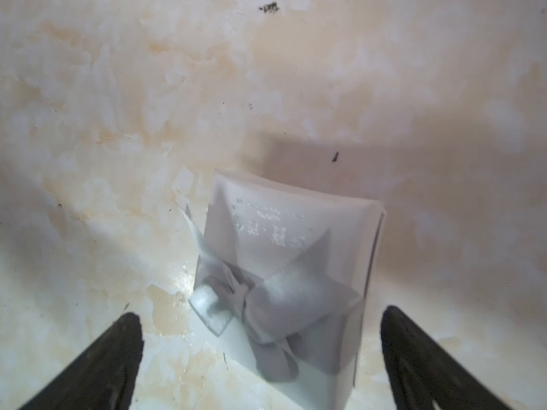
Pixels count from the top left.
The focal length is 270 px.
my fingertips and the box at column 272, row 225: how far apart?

1.3 inches

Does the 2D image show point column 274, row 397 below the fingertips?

yes

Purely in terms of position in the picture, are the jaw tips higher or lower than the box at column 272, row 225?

lower

